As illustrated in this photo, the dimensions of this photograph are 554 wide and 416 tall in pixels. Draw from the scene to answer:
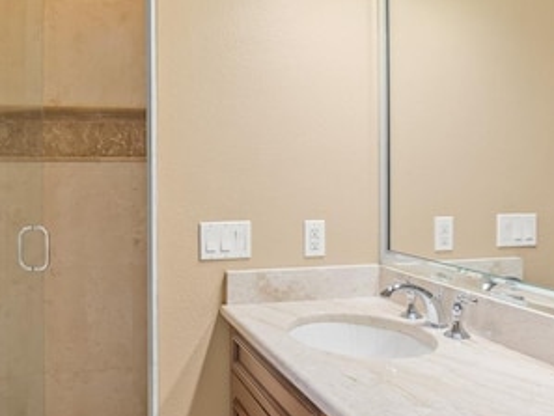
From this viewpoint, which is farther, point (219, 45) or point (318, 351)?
point (219, 45)

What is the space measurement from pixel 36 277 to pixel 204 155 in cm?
104

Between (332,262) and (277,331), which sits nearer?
(277,331)

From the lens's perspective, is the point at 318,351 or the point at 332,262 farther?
the point at 332,262

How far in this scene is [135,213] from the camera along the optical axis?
2.53 metres

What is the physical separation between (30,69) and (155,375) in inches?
52.2

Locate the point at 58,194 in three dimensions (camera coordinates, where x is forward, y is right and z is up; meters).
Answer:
(2.43, -0.96, 0.06)

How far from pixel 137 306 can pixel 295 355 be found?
1382 mm

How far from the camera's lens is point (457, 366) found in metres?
1.33

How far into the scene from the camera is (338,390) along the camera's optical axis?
115 centimetres

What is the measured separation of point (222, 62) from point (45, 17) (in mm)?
1051

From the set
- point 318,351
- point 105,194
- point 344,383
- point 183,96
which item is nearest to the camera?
point 344,383

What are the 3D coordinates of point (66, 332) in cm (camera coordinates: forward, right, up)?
(248, -94, -55)

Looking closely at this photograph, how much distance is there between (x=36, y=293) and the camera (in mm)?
2349

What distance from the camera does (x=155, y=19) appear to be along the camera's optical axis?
5.80ft

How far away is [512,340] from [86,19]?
2058 mm

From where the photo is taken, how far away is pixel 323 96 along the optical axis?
77.0 inches

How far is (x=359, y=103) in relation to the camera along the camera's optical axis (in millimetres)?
1996

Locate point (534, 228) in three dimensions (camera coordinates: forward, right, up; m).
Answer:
(1.49, 0.63, -0.05)

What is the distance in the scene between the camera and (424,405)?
1.09 metres

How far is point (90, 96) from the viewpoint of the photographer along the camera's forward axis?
245 cm

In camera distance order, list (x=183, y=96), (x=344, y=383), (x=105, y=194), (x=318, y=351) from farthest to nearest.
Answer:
(x=105, y=194) → (x=183, y=96) → (x=318, y=351) → (x=344, y=383)

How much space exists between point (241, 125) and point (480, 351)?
96cm
